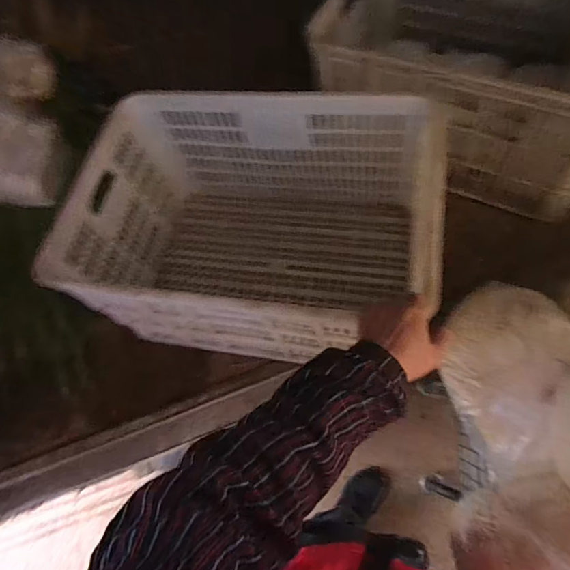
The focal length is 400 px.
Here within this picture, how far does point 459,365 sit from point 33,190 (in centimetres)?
95.1

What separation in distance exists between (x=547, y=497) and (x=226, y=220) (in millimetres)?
771

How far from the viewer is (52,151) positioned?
0.951m

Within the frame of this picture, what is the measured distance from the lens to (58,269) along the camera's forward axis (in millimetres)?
676

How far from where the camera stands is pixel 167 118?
30.40 inches

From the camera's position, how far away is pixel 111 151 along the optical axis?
2.406 ft

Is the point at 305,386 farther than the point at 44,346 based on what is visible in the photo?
No

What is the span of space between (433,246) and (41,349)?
0.821m

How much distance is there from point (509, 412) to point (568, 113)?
48.5cm

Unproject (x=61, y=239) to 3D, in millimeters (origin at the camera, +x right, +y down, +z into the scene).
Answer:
(-367, -76, 674)

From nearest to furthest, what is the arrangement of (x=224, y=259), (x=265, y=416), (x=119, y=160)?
(x=265, y=416)
(x=119, y=160)
(x=224, y=259)

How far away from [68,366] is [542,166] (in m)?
1.045

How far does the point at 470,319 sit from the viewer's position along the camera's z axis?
0.578 meters

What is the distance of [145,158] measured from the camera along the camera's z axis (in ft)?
2.687

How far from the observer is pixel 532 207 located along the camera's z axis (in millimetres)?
830

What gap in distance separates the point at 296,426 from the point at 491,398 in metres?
0.345

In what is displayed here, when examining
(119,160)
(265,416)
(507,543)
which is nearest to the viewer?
(265,416)

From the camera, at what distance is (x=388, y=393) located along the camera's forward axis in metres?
0.399

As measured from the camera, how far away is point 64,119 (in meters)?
0.972

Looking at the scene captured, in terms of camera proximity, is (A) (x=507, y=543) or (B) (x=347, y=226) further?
(B) (x=347, y=226)

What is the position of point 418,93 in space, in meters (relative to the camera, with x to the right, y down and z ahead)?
(0.244, -0.349, 0.704)

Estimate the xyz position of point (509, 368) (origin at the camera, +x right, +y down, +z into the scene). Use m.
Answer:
(0.310, 0.113, 0.558)

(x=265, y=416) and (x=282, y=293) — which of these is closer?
(x=265, y=416)
